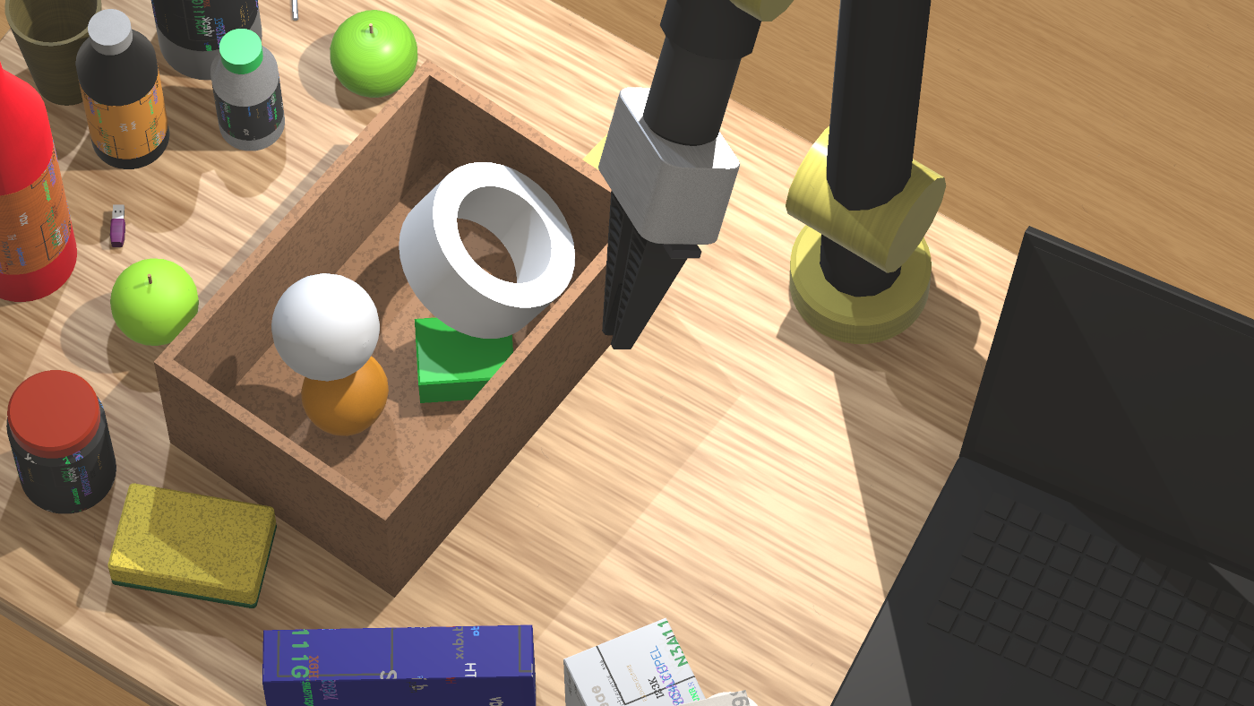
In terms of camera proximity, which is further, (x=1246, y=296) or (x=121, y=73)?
(x=1246, y=296)

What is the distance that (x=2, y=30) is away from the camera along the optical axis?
446.1 centimetres

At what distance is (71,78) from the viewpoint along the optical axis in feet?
11.173

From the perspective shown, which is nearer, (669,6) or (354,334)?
(669,6)

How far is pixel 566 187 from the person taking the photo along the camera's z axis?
330.9 centimetres

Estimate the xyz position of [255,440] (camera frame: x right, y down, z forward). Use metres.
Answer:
(-0.250, 0.059, 3.195)

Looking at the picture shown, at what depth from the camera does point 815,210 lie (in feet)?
10.625

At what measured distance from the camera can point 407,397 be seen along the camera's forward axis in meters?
3.326

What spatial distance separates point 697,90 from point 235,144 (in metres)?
0.692

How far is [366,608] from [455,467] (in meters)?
0.123

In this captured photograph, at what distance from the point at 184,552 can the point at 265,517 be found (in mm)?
61

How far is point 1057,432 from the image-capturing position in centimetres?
324.3

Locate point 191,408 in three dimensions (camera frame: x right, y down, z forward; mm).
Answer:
(-297, 38, 3232)

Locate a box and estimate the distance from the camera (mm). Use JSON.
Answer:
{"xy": [400, 667], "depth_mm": 3134}

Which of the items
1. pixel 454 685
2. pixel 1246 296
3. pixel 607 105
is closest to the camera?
pixel 454 685

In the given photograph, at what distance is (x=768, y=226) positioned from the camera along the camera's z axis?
11.131 feet

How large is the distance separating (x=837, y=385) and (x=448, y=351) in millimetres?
274

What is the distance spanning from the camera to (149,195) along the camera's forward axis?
340.9cm
